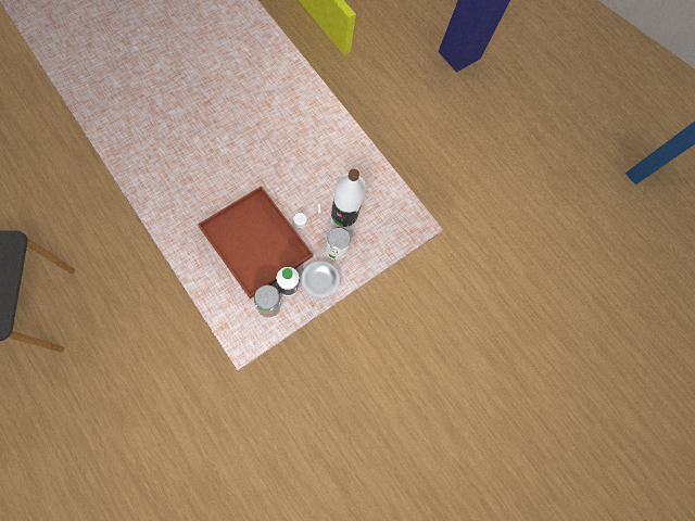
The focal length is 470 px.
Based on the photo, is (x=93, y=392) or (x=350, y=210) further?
(x=93, y=392)

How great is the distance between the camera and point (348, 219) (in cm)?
146.6

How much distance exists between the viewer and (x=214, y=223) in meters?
1.516

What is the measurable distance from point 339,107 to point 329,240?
0.573 meters

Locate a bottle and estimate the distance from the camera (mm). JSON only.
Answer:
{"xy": [288, 281], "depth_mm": 1358}

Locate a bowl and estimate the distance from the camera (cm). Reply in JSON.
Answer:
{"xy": [320, 279], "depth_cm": 149.1}

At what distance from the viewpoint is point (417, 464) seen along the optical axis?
7.131 ft

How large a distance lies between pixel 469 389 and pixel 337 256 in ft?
4.020

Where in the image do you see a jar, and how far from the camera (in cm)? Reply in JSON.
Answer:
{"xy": [267, 301], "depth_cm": 134.0}

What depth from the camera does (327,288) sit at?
1.484 meters

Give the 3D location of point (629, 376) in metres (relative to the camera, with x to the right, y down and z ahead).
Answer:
(1.452, 0.596, 2.413)

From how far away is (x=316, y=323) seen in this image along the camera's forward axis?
2.333 m

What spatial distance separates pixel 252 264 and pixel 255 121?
53.4 centimetres

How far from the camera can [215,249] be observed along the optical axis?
1.465 m

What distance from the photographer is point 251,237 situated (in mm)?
1513

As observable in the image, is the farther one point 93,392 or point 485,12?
point 485,12

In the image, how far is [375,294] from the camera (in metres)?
2.412

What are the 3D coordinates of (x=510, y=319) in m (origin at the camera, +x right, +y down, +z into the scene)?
(0.853, 0.309, 2.445)

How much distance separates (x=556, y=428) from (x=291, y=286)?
1676 mm
